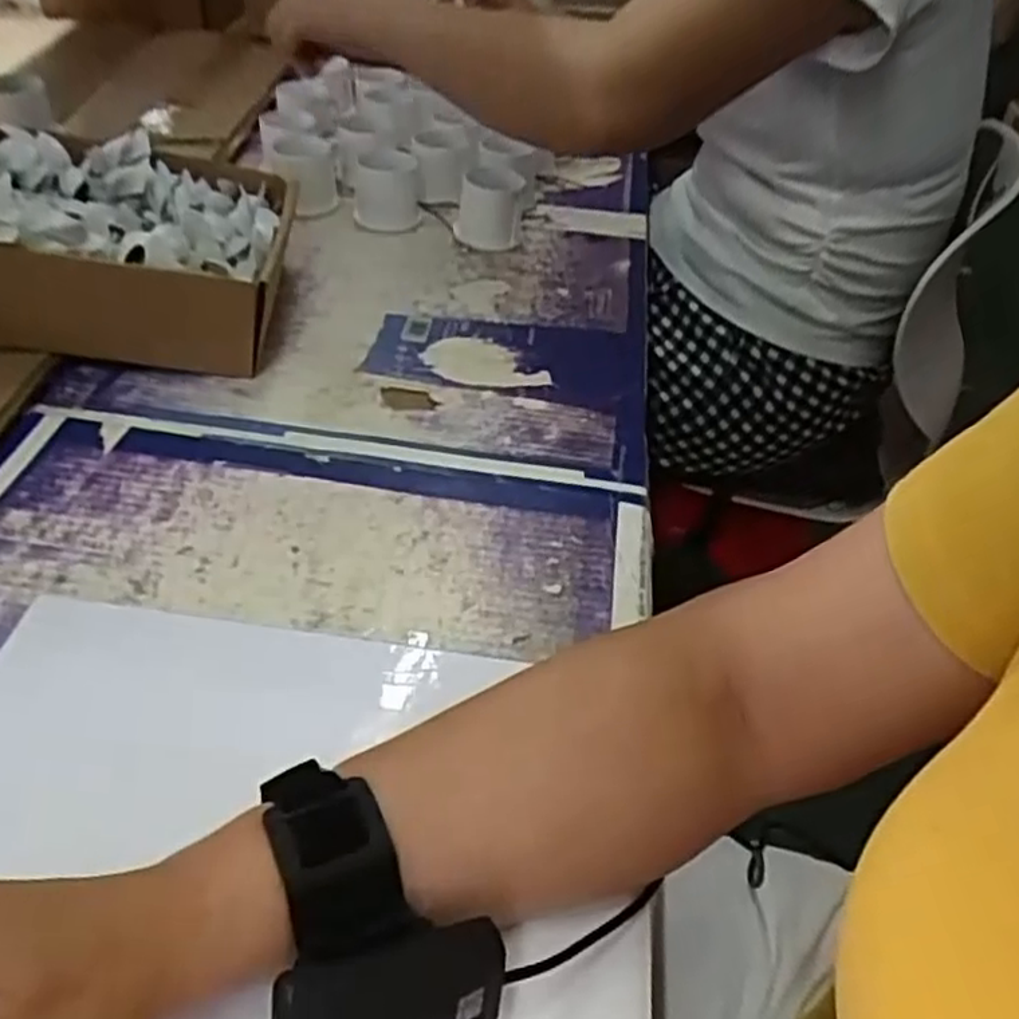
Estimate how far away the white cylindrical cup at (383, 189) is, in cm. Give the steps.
Endpoints: (387, 147), (387, 233)
Actual size ≈ 7.3 cm
Size in pixels = 233 - 147 = 86 px
Focal length ≈ 860 px
Depth = focal length × actual size / size in pixels = 860 × 7.3 / 86 = 73.0 cm
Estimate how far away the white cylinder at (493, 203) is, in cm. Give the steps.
Endpoints: (487, 165), (487, 252)
Actual size ≈ 7.2 cm
Size in pixels = 252 - 165 = 87 px
Depth = focal length × actual size / size in pixels = 860 × 7.2 / 87 = 71.2 cm
